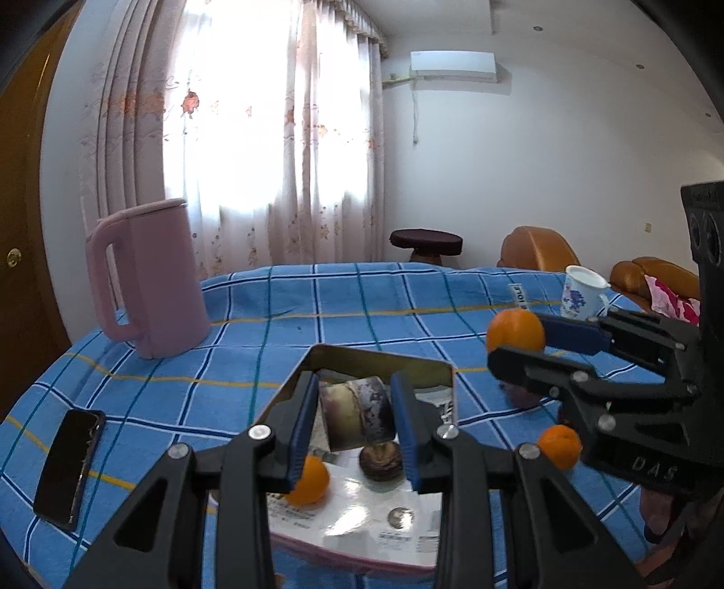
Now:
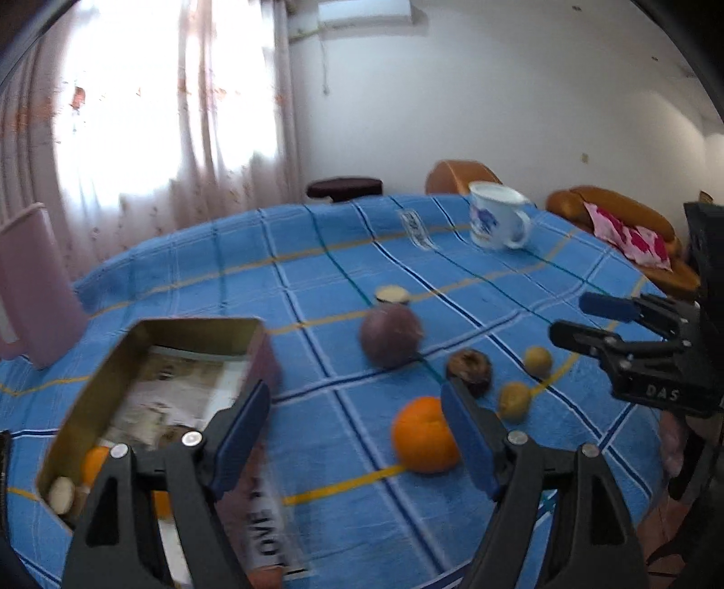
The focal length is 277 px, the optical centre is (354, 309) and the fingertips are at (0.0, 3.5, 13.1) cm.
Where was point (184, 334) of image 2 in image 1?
[352, 363]
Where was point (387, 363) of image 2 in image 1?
[522, 405]
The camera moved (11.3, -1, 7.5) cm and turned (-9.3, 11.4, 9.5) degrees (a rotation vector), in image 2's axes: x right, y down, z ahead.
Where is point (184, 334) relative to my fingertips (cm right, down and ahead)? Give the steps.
In image 1: (352, 363)
Lens distortion: too large to triangulate
Depth ≈ 21.4 cm
Right of the camera ≈ -15.2 cm
Down from the camera ≈ 2.2 cm
From the fingertips = (right, down, depth) − fingertips = (-15.2, 2.2, 21.4) − (0.0, 3.5, 13.1) = (-15.2, -1.3, 8.3) cm
Would closing now pinch that exact spot? no
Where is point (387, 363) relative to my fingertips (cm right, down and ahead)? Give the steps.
In image 1: (522, 405)
Lens distortion: too large to triangulate
Depth ≈ 20.4 cm
Right of the camera = (x − centre x) × depth ÷ focal length = (387 − 354) × 20.4 ÷ 277 = 2.4 cm
Down from the camera = (y − centre y) × depth ÷ focal length = (363 − 309) × 20.4 ÷ 277 = 4.0 cm
From the fingertips = (right, down, depth) − fingertips = (2.4, 4.0, 20.4) − (0.0, 3.5, 13.1) = (2.4, 0.5, 7.3) cm
Would closing now pinch that exact spot? no
